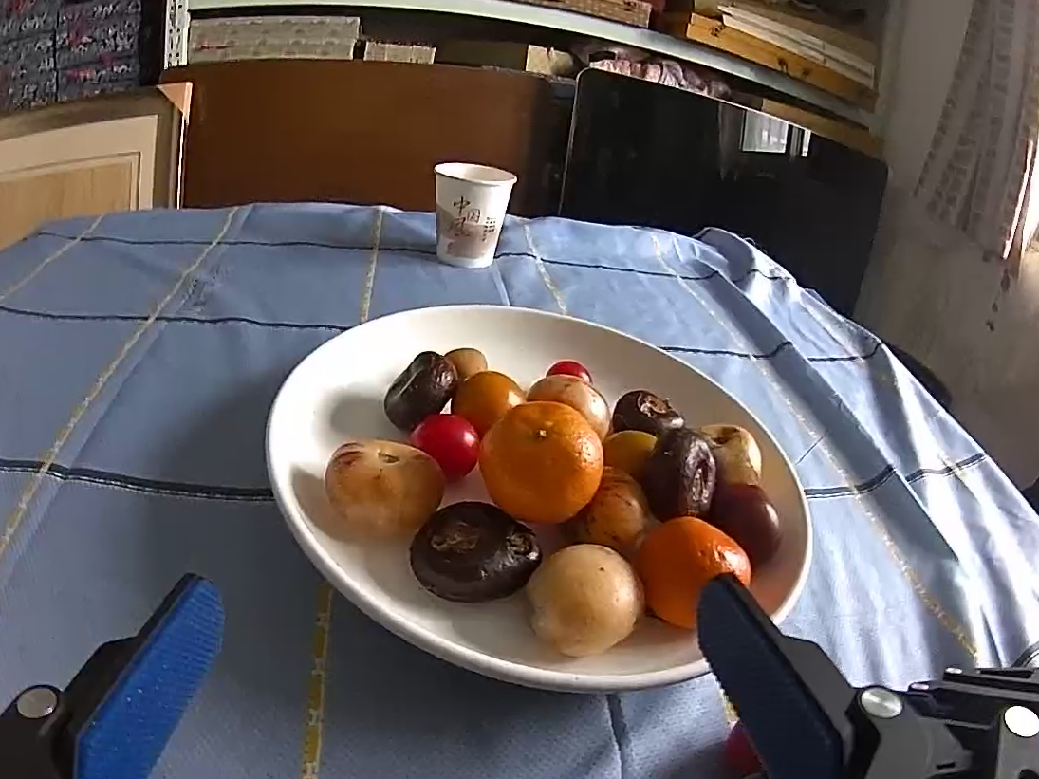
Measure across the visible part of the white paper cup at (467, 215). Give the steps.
Physical size ~ 5.9 cm
Edges: (436, 215), (504, 215)
Apparent size = 504 - 436 = 68 px
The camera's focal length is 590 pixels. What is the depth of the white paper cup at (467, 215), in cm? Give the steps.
Distance from the camera = focal length * physical size / apparent size = 590 * 5.9 / 68 = 51.2 cm
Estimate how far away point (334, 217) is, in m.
0.58
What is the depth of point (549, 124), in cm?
120.8
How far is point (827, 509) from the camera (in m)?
0.30
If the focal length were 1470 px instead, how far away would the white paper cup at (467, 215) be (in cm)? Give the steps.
Distance from the camera = focal length * physical size / apparent size = 1470 * 5.9 / 68 = 127.5 cm
